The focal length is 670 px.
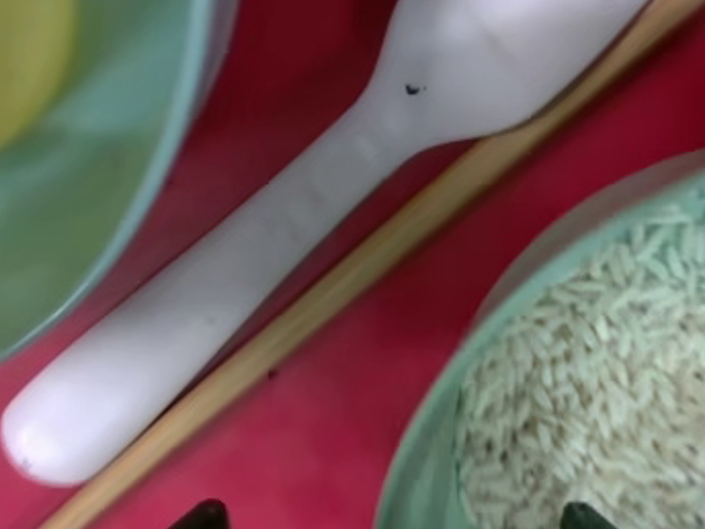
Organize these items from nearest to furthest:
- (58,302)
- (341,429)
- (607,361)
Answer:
(58,302)
(607,361)
(341,429)

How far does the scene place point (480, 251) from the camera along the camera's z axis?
11.3 cm

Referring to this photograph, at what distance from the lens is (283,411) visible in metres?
0.130

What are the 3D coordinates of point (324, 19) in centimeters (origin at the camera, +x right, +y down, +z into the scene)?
(-0.4, -3.8, 10.4)

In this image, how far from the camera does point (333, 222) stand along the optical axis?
11.1cm

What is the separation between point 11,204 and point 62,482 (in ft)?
0.196

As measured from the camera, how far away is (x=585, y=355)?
0.354ft

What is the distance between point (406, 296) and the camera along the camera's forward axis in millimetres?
118

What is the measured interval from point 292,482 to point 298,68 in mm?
81

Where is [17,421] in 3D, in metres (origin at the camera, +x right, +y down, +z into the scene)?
(-0.066, 0.031, 0.134)

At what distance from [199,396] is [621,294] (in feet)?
0.259

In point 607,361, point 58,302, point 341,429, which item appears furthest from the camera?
point 341,429

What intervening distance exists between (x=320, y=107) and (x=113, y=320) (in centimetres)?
5.5

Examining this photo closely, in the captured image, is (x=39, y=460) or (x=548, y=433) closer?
(x=548, y=433)

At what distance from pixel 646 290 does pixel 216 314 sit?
0.241ft

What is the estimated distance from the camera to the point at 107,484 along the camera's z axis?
0.452 feet

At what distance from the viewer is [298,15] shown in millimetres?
104

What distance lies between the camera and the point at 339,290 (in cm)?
11.6

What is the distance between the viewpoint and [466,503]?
0.114m

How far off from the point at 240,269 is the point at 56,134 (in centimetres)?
3.8

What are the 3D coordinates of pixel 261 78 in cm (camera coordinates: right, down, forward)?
(-1.4, -3.0, 10.9)

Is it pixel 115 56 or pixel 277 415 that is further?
pixel 277 415

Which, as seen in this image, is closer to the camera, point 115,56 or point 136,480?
point 115,56
